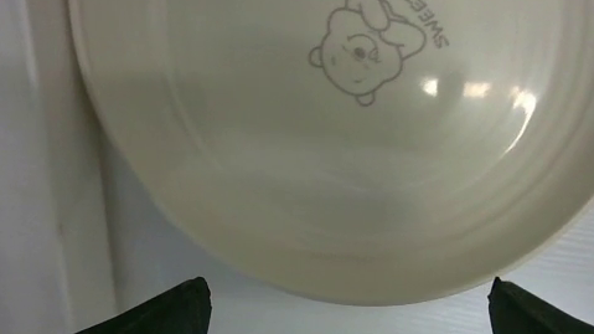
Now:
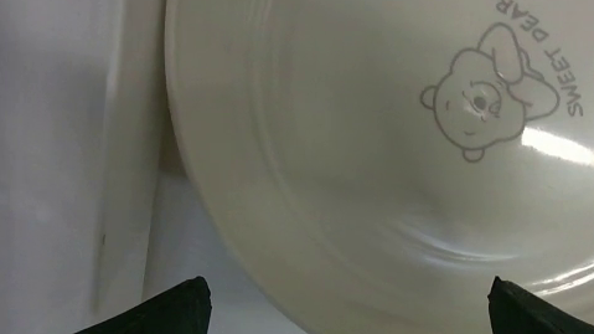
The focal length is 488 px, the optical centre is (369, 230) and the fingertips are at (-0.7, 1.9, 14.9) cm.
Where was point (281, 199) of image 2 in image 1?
[213, 171]
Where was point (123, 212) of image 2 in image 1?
[75, 206]
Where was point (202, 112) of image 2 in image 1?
[125, 105]
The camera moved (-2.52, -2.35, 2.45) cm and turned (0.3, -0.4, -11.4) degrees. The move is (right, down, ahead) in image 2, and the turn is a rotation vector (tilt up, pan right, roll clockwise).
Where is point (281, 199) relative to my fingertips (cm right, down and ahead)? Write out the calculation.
In image 1: (213, 171)
Lens distortion: small
Corrected for the turn = (213, 171) rotated by (-0.3, 0.4, 11.4) degrees = (231, 144)
Parallax in y = 144 - 199 = -55 px
Pixels from centre = 144 - 230 = -86 px
Depth = (focal length * move down - pixels from centre * move ahead) / parallax = (488 * (-2.35) - (-86) * 2.45) / (-55) = (-1146.8 - (-210.7)) / (-55) = -936.1 / (-55) = 17.0 cm
Right of the camera = (x - centre x) * depth / focal length = (281 - 369) * 17.0 / 488 = -3.1 cm
Down from the camera = (y - centre y) * depth / focal length = (199 - 230) * 17.0 / 488 = -1.1 cm
Offset = (right, down, depth) - fingertips = (-3.1, -1.1, 17.0) - (-0.7, 1.9, 14.9) = (-2.4, -3.0, 2.1) cm
Between the fingers? no
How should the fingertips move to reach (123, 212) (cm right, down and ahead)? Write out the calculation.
In image 1: (75, 206)
Lens distortion: small
Corrected for the turn = (75, 206) rotated by (-0.3, 0.4, 11.4) degrees = (90, 152)
Parallax in y = 152 - 212 = -60 px
Pixels from centre = 152 - 230 = -78 px
Depth = (focal length * move down - pixels from centre * move ahead) / parallax = (488 * (-2.35) - (-78) * 2.45) / (-60) = (-1146.8 - (-191.1)) / (-60) = -955.7 / (-60) = 15.9 cm
Right of the camera = (x - centre x) * depth / focal length = (123 - 369) * 15.9 / 488 = -8.0 cm
Down from the camera = (y - centre y) * depth / focal length = (212 - 230) * 15.9 / 488 = -0.6 cm
Offset = (right, down, depth) - fingertips = (-8.0, -0.6, 15.9) - (-0.7, 1.9, 14.9) = (-7.3, -2.5, 1.0) cm
Between the fingers? no
